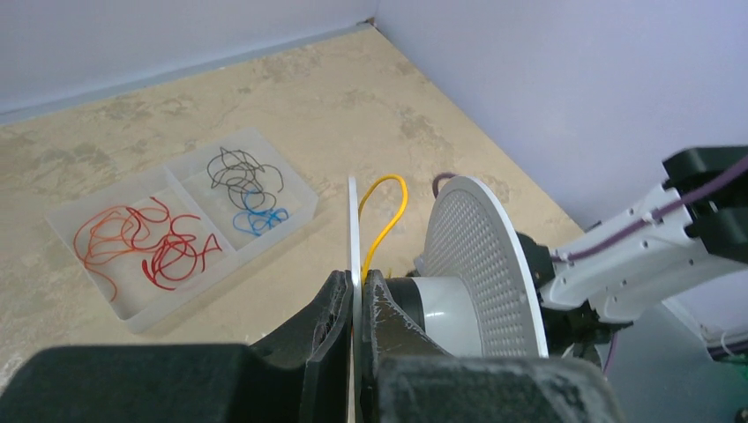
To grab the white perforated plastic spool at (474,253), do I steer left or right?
right
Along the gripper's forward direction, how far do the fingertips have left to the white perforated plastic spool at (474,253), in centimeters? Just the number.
2.9
